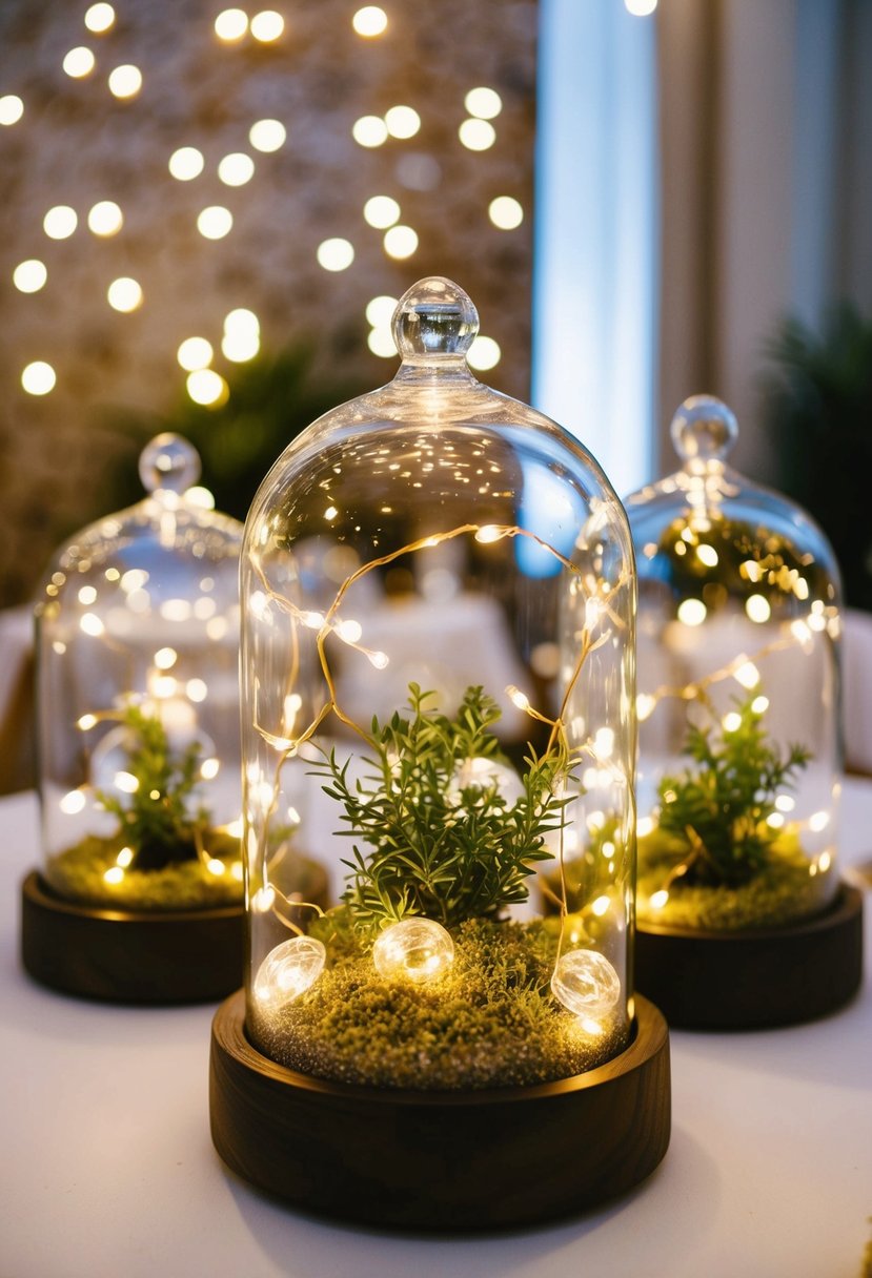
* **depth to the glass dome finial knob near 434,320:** 638 millimeters.
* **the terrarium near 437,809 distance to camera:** 627 millimeters.
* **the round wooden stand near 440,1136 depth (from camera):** 561 millimeters.
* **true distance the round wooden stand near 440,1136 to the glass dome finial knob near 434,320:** 262 millimeters.
